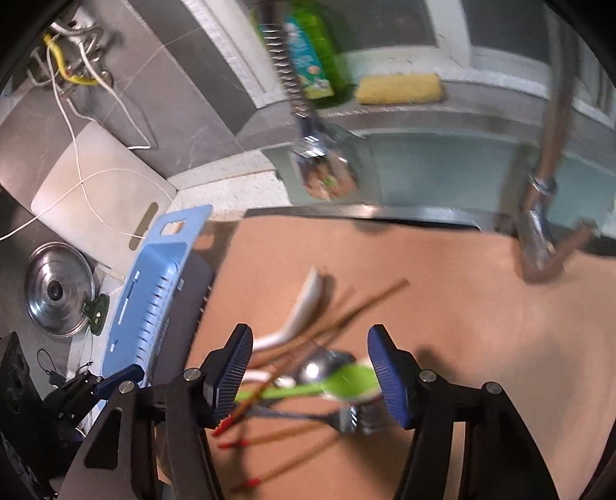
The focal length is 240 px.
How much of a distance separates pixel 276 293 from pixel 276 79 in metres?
0.41

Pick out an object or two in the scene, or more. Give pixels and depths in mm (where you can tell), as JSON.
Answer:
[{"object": "white spoon", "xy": [304, 304], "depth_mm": 200}, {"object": "cutting board", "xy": [96, 192]}, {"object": "pot lid", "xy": [58, 292]}, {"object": "green spoon", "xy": [347, 381], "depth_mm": 161}, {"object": "sponge", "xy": [399, 89], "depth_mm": 240}]

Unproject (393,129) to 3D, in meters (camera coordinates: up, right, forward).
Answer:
(0.137, 0.083, 0.196)

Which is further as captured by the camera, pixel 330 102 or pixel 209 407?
pixel 330 102

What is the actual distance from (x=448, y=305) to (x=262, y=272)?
0.21 m

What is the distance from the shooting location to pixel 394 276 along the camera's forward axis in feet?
0.69

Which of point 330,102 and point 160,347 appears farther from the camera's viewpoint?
point 330,102

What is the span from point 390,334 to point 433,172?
177mm

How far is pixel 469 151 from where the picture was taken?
175 millimetres

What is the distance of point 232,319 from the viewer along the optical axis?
26.8cm

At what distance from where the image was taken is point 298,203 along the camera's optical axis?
1.133 ft

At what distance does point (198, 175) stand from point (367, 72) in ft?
1.40

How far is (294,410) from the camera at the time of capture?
187mm

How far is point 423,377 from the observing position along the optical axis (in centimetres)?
7.8

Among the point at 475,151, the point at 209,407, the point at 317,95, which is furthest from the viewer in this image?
the point at 317,95

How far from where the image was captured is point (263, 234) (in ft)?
1.03

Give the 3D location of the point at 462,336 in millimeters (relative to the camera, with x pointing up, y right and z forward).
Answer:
(-57, 126, 160)

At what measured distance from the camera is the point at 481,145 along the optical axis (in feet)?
0.53
